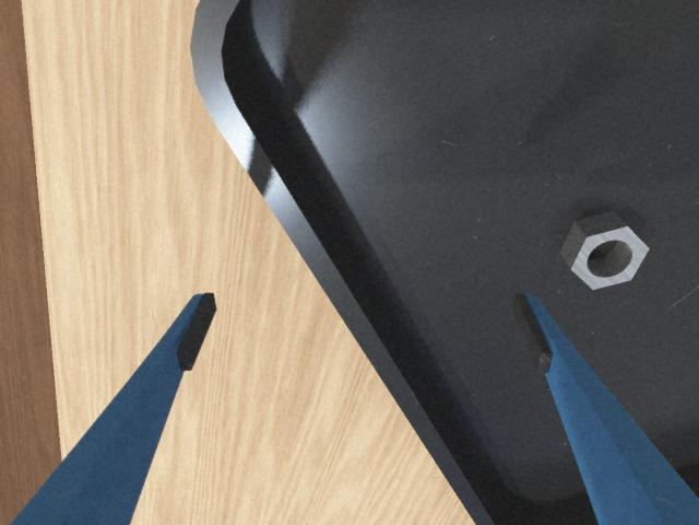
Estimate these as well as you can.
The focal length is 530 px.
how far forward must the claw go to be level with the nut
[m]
0.047 meters.

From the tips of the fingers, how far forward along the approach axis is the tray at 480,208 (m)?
0.051 meters.

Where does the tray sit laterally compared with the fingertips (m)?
0.035 meters right.

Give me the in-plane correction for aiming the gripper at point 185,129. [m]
0.050 meters left, 0.022 meters up.

